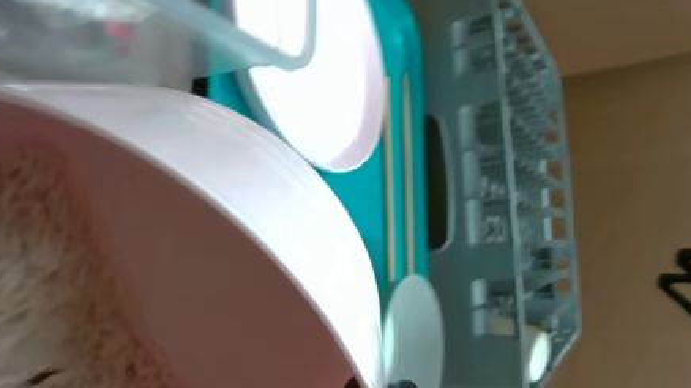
the spot at pixel (368, 37) camera depth (meters) = 0.456
the spot at pixel (226, 379) depth (meters) = 0.150
measured depth of the spot at pixel (68, 70) (meters) = 0.228
the spot at pixel (68, 70) distance from the spot at pixel (655, 365) (meters) = 1.097
camera range to the spot at pixel (126, 226) (meters) = 0.143
the spot at pixel (226, 379)–the spot at pixel (237, 27) distance (meters) = 0.117
far object the spot at pixel (237, 27) vs the spot at pixel (399, 43) = spot at pixel (399, 43)
